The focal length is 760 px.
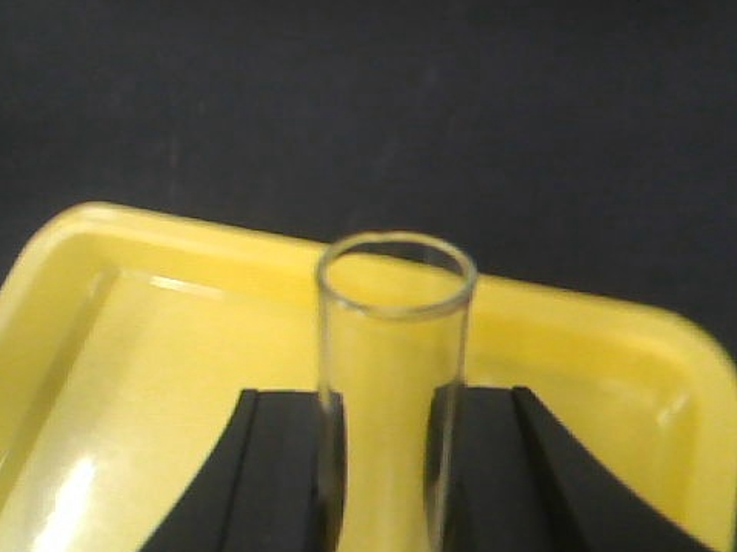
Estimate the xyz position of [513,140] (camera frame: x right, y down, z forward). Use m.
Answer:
(0.071, -0.067, 0.370)

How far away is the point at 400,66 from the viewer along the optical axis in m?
0.414

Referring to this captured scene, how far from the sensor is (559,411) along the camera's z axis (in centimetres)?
30.3

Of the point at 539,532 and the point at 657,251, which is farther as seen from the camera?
the point at 657,251

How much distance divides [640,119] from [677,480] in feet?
0.565

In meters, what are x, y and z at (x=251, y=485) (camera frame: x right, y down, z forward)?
(-0.014, 0.025, 0.091)

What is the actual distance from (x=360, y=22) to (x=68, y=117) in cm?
19.5

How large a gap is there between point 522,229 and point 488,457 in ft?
0.849

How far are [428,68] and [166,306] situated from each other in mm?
187

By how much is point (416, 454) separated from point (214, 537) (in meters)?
0.037

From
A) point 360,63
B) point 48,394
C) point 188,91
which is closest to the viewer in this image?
point 48,394

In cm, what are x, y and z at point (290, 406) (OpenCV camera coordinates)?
(-1.1, 1.8, 10.8)

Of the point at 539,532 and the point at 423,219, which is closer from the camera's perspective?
the point at 539,532

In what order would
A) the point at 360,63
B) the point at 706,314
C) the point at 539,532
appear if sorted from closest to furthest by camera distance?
1. the point at 539,532
2. the point at 706,314
3. the point at 360,63

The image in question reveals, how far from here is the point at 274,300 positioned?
0.362 meters

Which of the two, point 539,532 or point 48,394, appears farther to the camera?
point 48,394

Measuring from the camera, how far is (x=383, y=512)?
0.109 metres

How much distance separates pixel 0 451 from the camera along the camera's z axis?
376 millimetres

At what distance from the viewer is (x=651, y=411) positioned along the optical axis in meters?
0.289

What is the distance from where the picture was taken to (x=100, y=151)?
0.457 meters

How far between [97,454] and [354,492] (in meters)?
0.289

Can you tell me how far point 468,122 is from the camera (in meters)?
0.383

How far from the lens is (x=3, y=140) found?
19.30 inches
